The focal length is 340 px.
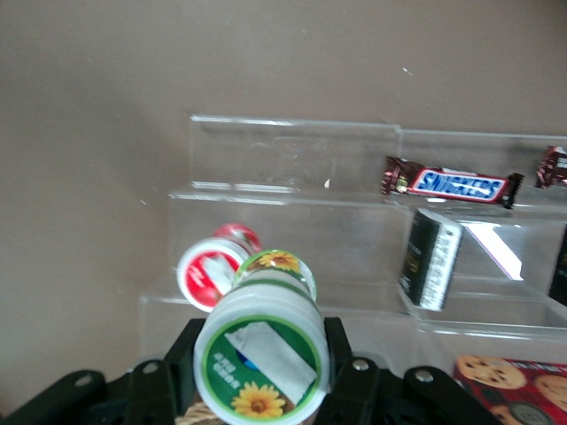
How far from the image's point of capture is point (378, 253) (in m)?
0.353

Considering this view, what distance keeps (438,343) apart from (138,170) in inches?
14.58

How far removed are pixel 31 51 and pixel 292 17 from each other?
307mm

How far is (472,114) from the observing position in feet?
1.274

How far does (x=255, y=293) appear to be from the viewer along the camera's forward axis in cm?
13.7

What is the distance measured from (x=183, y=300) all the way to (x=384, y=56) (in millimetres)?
332

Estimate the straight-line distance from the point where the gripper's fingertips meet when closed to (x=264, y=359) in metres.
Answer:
0.028

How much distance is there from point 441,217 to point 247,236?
0.168 meters

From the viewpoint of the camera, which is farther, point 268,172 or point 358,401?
point 268,172

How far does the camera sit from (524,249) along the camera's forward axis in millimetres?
397

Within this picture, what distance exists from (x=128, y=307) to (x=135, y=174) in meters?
0.174

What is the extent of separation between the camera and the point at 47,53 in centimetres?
39.5

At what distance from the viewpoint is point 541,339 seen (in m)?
0.274

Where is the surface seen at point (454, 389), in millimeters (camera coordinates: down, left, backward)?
(48, -45, -92)

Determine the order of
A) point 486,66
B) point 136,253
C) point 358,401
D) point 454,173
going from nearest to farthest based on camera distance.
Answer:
point 358,401 → point 454,173 → point 486,66 → point 136,253

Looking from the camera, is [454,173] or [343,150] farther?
[343,150]

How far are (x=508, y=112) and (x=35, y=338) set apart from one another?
2.161ft

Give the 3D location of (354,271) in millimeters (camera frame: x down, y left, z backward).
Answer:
(62, -71, -362)

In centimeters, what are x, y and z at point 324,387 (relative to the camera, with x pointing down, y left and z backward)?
(6.6, -1.4, -12.9)

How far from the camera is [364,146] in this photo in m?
0.398

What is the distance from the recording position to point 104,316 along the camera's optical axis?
445mm

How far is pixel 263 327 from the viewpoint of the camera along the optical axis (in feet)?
0.414

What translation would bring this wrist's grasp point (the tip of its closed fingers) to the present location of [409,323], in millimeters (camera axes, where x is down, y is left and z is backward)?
(39, -112, -129)

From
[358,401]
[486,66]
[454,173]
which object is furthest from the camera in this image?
[486,66]

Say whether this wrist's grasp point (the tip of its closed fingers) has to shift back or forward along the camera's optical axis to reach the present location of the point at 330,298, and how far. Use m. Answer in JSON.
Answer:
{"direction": "forward", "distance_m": 0.178}

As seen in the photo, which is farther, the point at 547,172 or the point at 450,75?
the point at 450,75

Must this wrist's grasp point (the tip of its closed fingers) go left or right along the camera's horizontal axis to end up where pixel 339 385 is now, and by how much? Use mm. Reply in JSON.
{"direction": "right", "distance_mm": 24}
